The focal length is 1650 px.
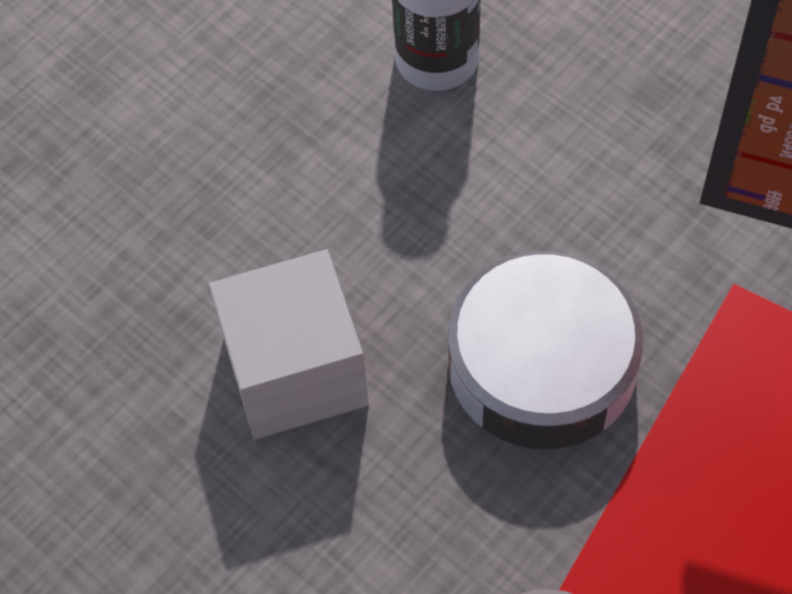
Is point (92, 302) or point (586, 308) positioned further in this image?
point (92, 302)

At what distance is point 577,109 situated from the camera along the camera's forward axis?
0.813 meters

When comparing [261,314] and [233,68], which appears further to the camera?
[233,68]

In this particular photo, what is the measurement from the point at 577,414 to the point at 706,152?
0.563 ft

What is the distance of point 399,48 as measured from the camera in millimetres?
806

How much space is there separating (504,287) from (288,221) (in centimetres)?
12.0

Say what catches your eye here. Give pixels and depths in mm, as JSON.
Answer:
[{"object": "can", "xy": [544, 350], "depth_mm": 713}]

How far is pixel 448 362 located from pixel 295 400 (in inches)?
2.88

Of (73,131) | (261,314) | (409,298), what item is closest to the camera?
(261,314)

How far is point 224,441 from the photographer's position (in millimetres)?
736

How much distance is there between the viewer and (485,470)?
28.56 inches

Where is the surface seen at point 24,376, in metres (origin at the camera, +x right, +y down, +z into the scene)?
(-0.170, 0.036, 0.754)

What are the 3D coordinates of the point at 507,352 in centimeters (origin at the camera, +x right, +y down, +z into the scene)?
(4.8, 2.4, 71.3)

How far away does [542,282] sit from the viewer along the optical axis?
729 millimetres

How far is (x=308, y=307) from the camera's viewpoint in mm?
705

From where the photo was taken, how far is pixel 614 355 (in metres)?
0.711

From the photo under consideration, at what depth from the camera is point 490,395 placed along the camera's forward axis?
70.4 centimetres

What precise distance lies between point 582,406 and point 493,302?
0.203 feet
